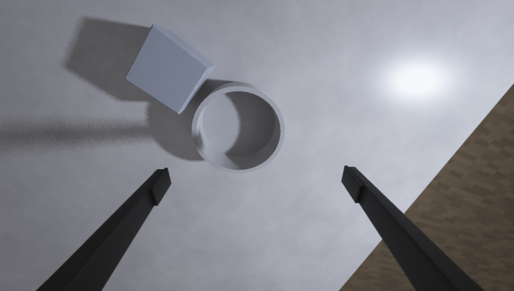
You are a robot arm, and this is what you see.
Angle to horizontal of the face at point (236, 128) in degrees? 0°
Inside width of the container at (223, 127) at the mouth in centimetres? 7 centimetres
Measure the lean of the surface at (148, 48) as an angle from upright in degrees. 90°
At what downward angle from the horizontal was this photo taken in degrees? 66°
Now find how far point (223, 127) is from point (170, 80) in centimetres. 6 centimetres
